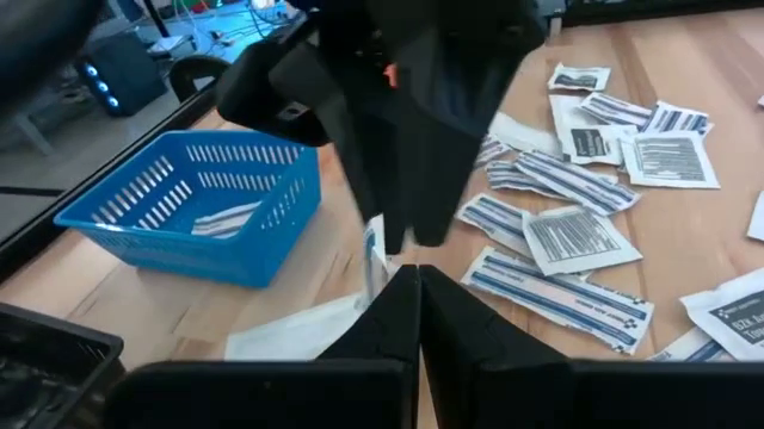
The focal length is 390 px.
Question: Do you know how wide the plain white packet at (577,243) is?
1. 5 cm
2. 4 cm
Answer: 1

Question: Which of the plain white packet at (577,243) or the blue-striped packet at (598,310) is the shorter distance from the camera?
1. the blue-striped packet
2. the plain white packet
Answer: 1

